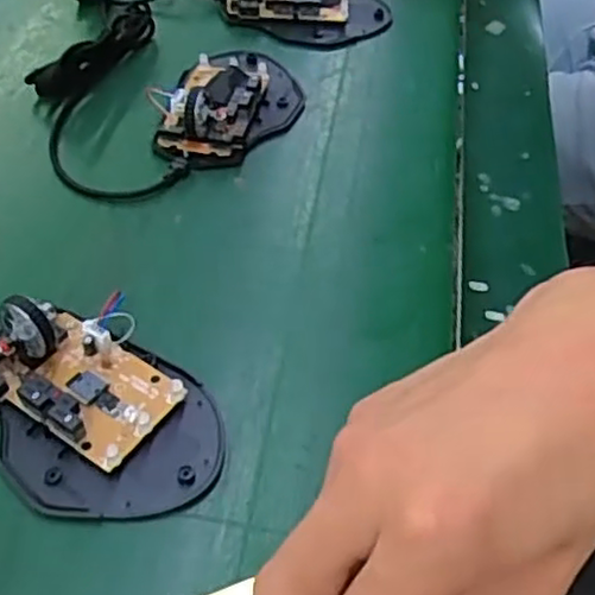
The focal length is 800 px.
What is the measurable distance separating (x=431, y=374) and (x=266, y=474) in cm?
7.8

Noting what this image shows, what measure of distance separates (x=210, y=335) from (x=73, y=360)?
0.190 ft

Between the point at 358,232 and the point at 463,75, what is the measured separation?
0.160m

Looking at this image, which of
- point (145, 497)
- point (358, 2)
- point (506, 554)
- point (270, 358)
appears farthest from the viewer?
point (358, 2)

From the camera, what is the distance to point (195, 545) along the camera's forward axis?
0.276 metres

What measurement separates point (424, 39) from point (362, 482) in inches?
14.13

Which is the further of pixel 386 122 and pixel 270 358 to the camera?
pixel 386 122

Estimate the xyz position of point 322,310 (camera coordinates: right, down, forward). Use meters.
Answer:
(0.011, 0.006, 0.354)

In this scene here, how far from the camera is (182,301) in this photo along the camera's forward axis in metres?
0.351

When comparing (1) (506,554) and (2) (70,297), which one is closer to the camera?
(1) (506,554)

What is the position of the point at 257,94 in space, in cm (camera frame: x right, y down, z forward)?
(-2.2, -11.1, 43.4)

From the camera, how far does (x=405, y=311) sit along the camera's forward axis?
1.171ft

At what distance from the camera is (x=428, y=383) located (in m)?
0.252

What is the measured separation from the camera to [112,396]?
1.002ft

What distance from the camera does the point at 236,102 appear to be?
1.396 ft

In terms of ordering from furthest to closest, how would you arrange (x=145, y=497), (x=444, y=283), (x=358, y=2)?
(x=358, y=2), (x=444, y=283), (x=145, y=497)

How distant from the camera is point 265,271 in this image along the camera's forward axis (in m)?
0.366

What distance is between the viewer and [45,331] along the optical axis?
0.303 m

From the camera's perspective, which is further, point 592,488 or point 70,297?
point 70,297

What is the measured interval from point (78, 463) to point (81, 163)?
0.184m

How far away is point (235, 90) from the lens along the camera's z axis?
1.416 ft

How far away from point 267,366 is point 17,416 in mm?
100

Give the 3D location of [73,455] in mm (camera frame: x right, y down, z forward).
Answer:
(-83, 58, 293)
